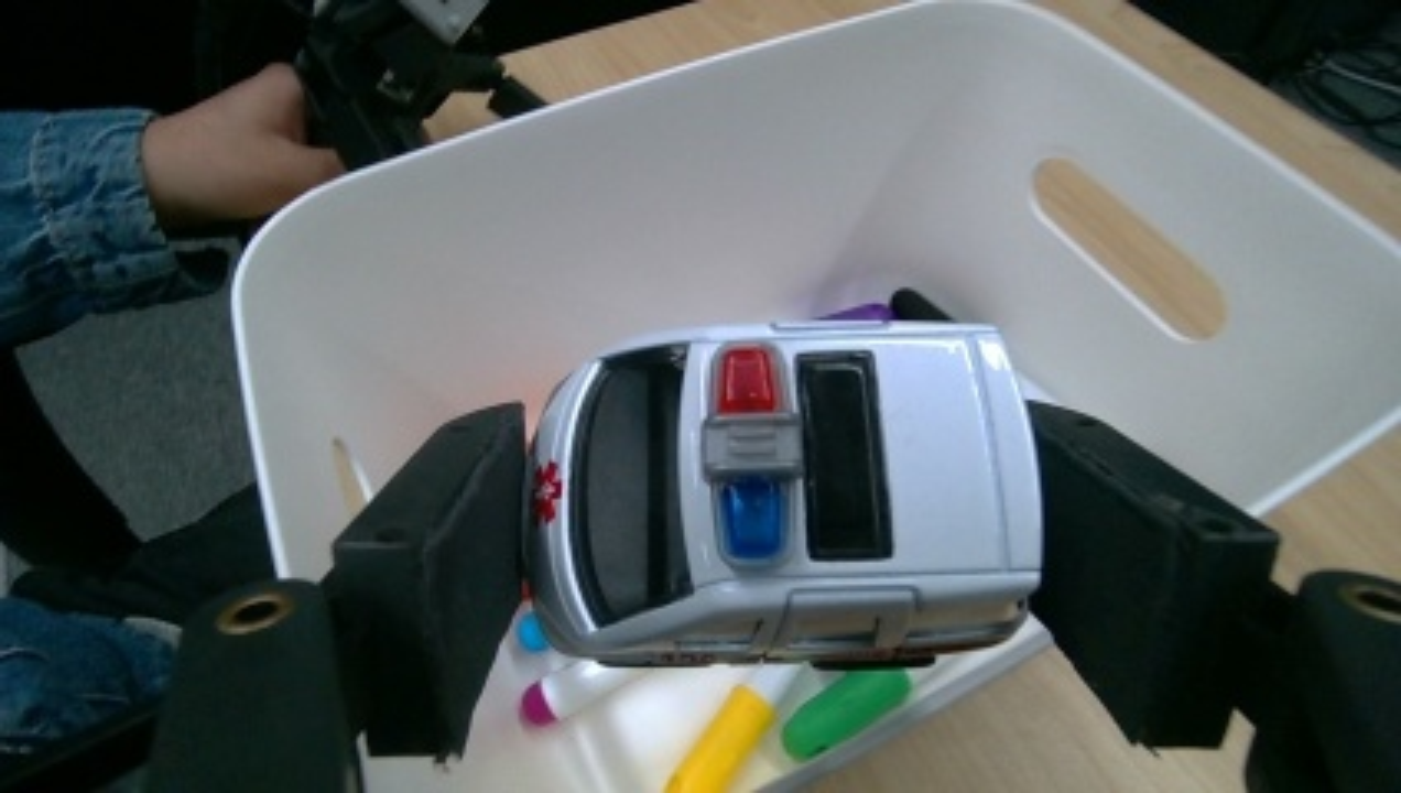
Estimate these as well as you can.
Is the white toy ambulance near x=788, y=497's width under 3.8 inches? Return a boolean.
True
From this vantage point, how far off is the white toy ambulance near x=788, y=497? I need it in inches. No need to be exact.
About 3 inches
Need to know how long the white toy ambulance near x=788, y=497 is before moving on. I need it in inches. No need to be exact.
About 2 inches
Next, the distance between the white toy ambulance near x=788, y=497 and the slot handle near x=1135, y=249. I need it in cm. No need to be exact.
About 38 centimeters
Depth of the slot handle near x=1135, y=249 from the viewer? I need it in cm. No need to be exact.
About 38 centimeters
